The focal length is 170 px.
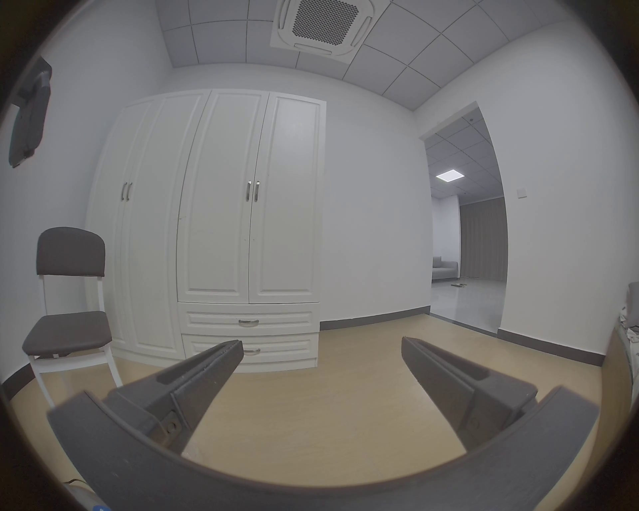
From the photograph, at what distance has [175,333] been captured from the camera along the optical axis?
2.403ft

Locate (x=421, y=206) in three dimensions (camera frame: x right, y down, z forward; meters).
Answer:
(1.277, -0.626, 1.945)

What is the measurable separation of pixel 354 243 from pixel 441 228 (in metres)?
5.181

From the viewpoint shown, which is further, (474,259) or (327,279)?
(474,259)

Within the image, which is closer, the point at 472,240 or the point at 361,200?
the point at 361,200

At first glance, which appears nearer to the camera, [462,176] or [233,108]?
[233,108]

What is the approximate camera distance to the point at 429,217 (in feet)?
6.559

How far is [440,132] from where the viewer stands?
90.65 inches

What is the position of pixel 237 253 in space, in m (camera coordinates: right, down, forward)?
(-0.430, -0.013, 0.844)

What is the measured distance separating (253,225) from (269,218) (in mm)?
92

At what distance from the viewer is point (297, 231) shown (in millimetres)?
934

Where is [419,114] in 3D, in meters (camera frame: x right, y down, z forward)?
(1.462, -2.097, 1.879)

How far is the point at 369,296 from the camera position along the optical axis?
172.4 centimetres

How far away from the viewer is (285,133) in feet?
2.930

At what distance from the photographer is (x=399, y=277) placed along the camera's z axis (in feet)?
6.046

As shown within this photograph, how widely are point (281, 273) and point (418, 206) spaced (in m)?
1.886

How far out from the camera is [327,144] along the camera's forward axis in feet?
5.043

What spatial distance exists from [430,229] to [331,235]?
140.2 cm

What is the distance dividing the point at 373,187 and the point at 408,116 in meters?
1.503

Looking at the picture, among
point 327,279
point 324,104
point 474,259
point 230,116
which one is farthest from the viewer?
point 474,259

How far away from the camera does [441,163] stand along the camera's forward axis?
326.3 cm

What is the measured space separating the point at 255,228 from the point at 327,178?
3.244ft

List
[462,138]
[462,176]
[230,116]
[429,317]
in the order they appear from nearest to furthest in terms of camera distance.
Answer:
[230,116]
[429,317]
[462,138]
[462,176]
